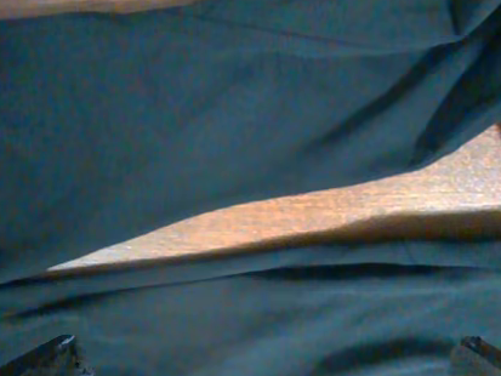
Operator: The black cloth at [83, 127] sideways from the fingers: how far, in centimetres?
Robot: 12.3 left
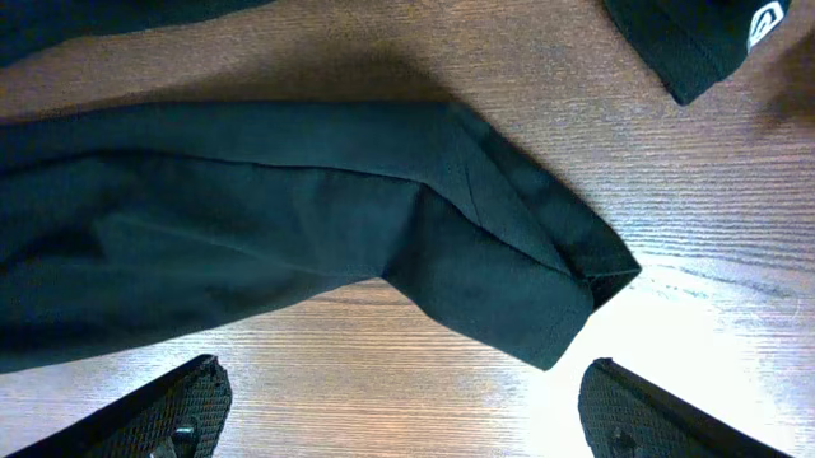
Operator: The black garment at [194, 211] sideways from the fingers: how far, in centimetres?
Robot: 10.4 left
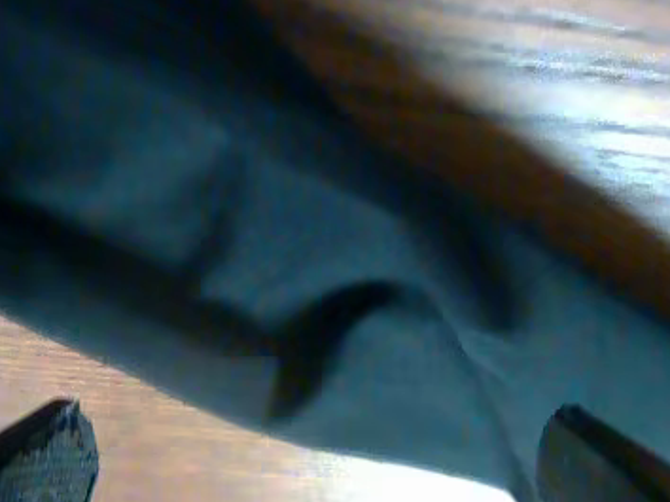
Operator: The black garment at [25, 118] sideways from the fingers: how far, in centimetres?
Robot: 5.8 left
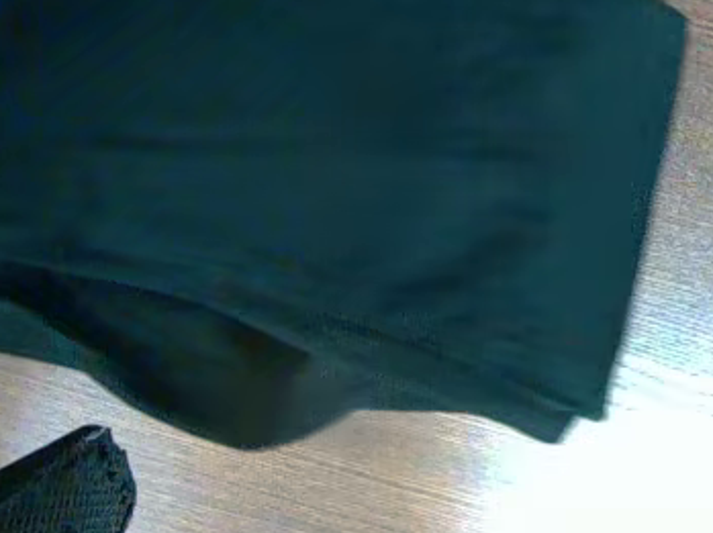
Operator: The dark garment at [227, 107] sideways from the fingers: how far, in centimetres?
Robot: 9.5 left
